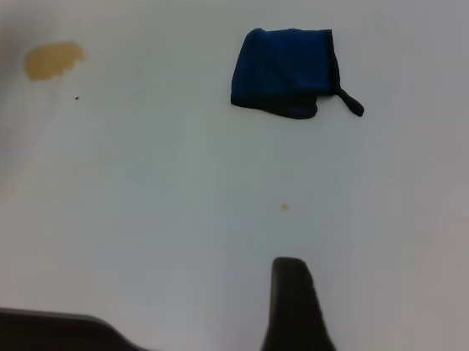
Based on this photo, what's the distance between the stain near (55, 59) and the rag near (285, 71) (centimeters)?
27.6 cm

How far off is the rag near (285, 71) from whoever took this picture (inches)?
23.5 in

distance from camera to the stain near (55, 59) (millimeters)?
624 mm

